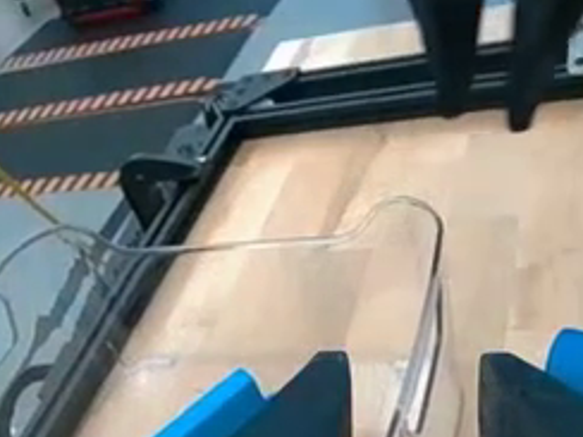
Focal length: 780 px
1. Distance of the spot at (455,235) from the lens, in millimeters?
Roughly 493 mm.
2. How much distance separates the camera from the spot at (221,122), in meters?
Somewhere near 0.681 m.
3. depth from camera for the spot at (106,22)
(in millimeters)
3976 mm.
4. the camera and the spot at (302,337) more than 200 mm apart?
yes
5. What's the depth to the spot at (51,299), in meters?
It's 0.475 m away.
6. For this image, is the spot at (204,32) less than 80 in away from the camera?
no
